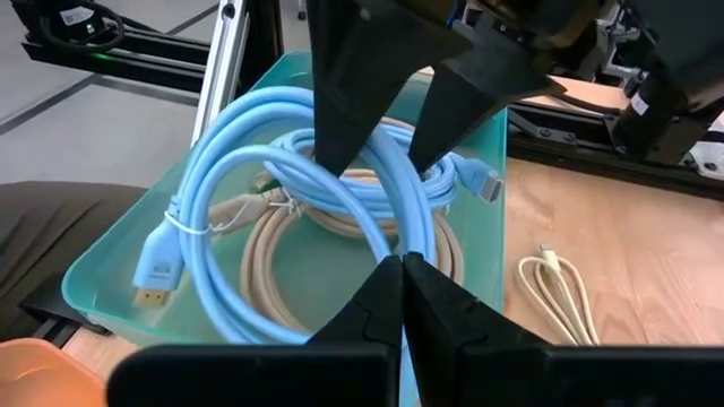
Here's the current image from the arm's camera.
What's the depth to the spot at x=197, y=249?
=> Approx. 156 millimeters
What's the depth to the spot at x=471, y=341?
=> Approx. 58 millimeters
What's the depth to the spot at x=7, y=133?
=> Approx. 1385 millimeters
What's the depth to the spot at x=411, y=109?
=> Approx. 319 millimeters
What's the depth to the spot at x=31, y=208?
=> Approx. 487 millimeters
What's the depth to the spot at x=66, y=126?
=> Approx. 1431 millimeters
